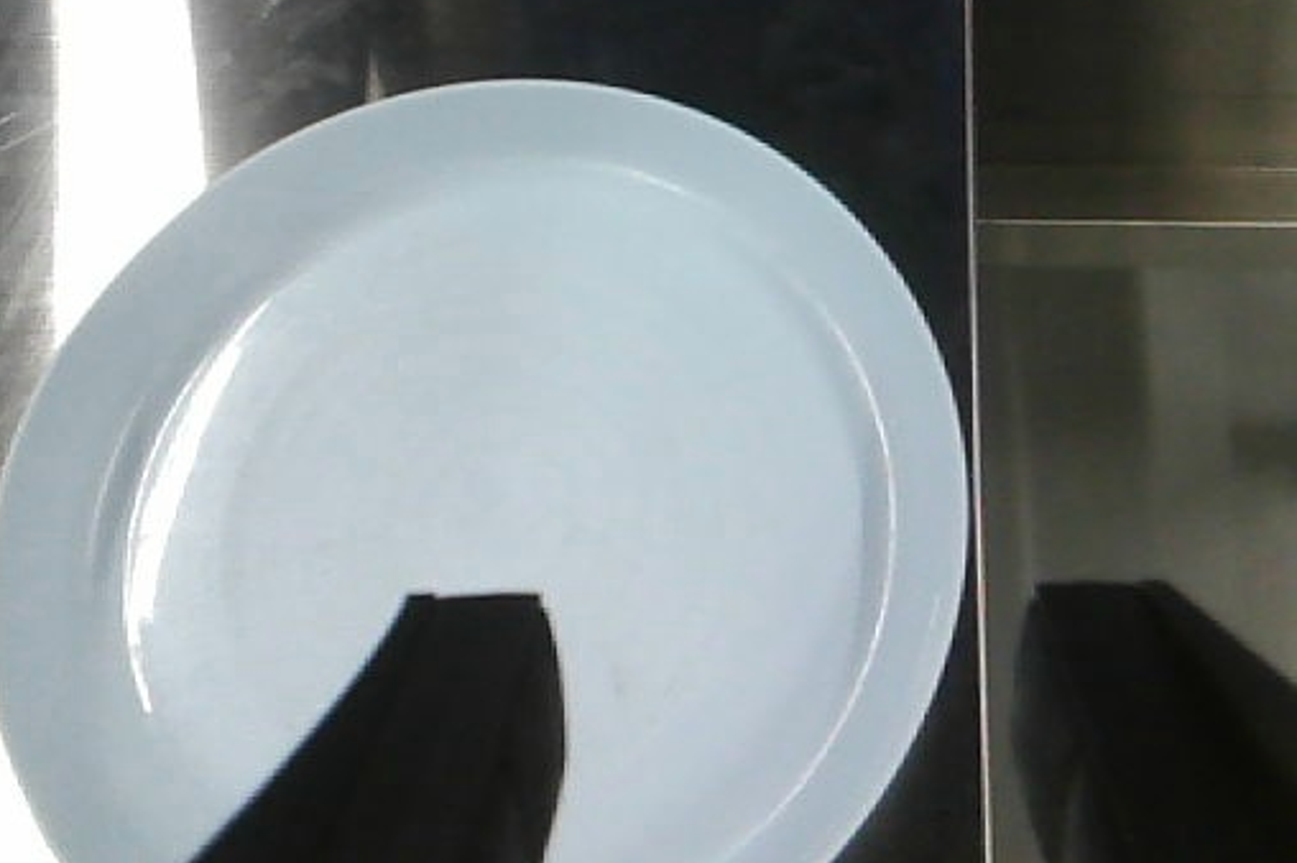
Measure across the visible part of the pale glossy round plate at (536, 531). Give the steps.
True size ≈ 18.4 cm
Opposite edges: (19, 439), (957, 607)
Size in the image = √((957 − 19)² + (607 − 439)²) = 953 px
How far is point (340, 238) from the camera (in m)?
0.28
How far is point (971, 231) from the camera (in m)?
0.28
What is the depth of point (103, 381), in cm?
26.5
